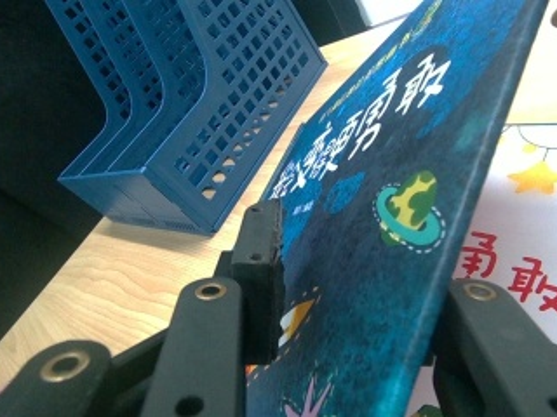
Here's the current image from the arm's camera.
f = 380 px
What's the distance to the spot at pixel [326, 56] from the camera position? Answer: Approximately 496 mm.
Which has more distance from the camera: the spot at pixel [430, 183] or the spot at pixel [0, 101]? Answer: I'd go with the spot at pixel [0, 101].
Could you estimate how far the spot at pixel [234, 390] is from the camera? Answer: The camera is 51 mm from the spot at pixel [234, 390].
